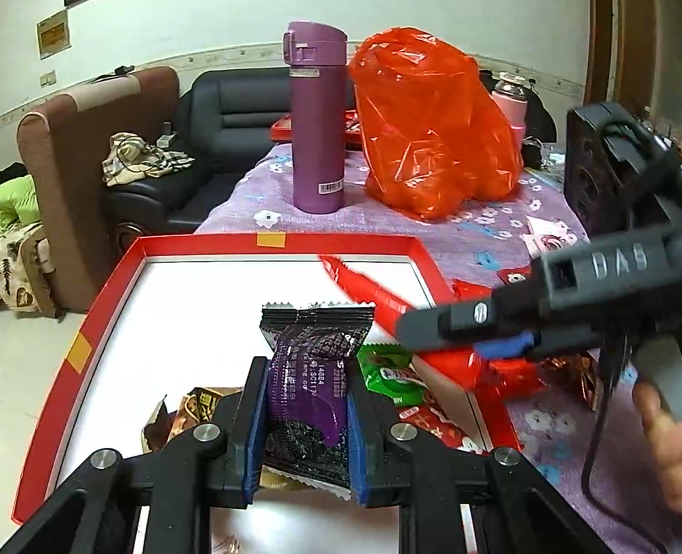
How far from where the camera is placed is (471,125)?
38.3 centimetres

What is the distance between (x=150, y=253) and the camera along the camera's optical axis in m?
0.28

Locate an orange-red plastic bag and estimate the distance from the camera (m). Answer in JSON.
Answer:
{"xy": [432, 128], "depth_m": 0.384}

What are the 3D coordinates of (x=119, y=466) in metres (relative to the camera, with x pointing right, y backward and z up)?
(-0.049, -0.057, -0.043)

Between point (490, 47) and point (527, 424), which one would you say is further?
point (490, 47)

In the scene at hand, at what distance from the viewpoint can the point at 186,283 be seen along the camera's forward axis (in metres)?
0.27

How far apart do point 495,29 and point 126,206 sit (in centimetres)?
195.5

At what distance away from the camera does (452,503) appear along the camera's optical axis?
5.4cm

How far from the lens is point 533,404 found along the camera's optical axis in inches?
8.05

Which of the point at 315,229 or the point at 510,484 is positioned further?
the point at 315,229

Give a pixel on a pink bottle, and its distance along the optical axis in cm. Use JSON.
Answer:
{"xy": [510, 102], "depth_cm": 49.0}

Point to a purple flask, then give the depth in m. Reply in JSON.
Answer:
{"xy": [317, 116], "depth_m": 0.339}

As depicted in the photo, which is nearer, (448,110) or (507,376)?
(507,376)

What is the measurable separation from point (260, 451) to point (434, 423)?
0.10 meters

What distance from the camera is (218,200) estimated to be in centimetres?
125.1

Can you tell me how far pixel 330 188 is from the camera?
390mm

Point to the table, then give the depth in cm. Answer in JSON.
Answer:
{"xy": [439, 240], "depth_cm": 36.1}

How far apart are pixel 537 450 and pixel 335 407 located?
0.16 m

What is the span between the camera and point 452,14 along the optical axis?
132.2 centimetres

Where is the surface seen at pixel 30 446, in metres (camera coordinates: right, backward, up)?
(-0.161, -0.109, -0.092)

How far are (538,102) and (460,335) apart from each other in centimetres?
180.9
